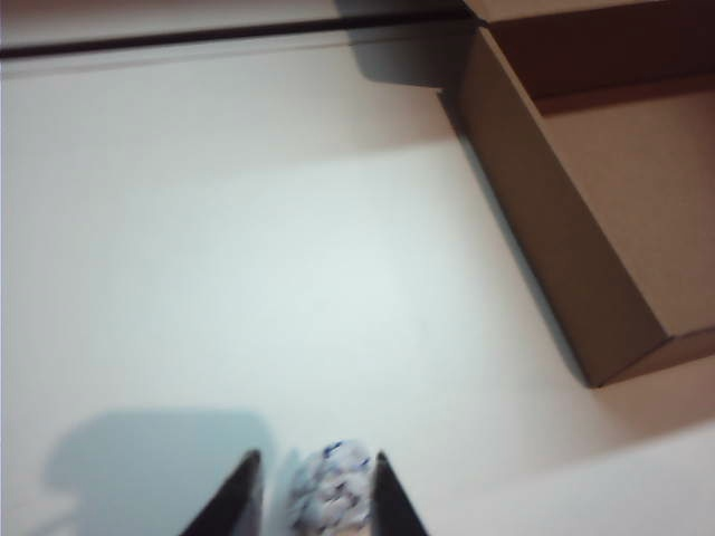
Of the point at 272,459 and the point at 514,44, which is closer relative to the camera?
the point at 272,459

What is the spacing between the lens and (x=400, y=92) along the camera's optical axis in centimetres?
33.4

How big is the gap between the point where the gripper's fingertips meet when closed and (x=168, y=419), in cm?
14.8

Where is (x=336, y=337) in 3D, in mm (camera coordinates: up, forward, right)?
(-33, 244, -15)

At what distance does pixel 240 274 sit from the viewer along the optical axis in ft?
0.847

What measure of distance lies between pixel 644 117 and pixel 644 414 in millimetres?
202

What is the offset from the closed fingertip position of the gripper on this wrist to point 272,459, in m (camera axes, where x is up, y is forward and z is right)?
(-0.042, 0.119, -0.031)

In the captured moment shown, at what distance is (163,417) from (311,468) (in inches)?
2.72

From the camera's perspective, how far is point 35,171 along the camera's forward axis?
0.922 ft

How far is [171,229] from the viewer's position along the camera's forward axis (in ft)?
0.881

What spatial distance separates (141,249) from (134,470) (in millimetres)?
109

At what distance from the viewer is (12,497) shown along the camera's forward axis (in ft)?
0.653

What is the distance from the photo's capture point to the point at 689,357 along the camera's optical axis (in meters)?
0.240

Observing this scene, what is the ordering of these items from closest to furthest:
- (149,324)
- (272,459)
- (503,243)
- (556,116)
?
(272,459) < (149,324) < (503,243) < (556,116)

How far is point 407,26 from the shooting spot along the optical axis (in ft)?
1.208

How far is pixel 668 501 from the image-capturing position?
21.9 centimetres

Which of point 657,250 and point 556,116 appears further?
point 556,116

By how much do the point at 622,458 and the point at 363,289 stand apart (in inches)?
5.54

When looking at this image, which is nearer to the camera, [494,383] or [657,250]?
[494,383]

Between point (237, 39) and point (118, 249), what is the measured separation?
17.6cm

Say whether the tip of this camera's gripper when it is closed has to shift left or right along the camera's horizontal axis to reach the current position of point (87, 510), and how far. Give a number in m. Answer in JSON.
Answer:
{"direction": "left", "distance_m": 0.100}

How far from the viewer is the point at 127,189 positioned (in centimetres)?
28.0

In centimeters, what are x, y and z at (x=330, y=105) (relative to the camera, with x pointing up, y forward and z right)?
(10.5, 32.4, -2.3)

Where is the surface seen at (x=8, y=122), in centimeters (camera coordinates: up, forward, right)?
(8.6, 29.8, -21.0)

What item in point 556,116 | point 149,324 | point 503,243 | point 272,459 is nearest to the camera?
point 272,459

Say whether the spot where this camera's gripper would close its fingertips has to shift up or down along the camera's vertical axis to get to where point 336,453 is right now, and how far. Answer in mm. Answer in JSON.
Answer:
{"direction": "down", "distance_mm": 36}

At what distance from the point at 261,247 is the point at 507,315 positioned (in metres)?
0.132
